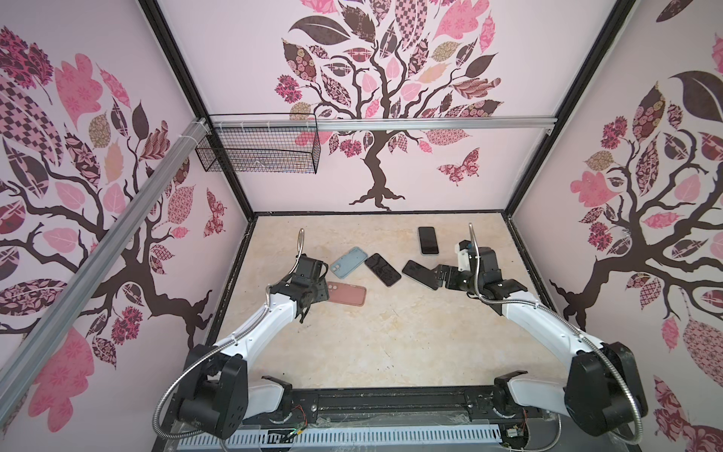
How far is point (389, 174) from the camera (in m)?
1.154
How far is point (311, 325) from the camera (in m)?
0.908
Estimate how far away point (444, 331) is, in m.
0.898
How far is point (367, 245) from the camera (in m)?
1.120
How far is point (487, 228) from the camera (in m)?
1.188
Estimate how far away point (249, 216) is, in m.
1.232
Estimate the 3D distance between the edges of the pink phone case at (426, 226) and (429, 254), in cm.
13.7
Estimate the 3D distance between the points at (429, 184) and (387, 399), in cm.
83.5
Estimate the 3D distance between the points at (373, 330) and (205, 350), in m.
0.555
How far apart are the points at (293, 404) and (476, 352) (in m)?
0.563
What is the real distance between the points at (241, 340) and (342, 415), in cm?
44.0
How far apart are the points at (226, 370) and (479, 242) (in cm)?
100.8
